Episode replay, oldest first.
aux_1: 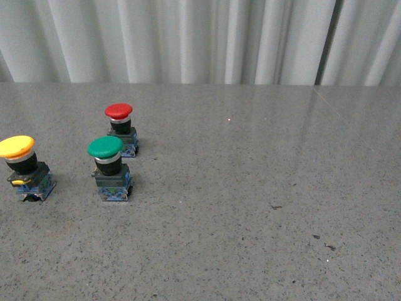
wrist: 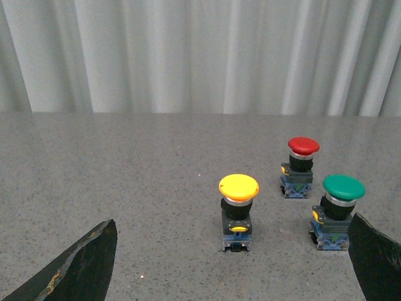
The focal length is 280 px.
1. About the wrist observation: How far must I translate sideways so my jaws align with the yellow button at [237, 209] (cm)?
right: 2.5
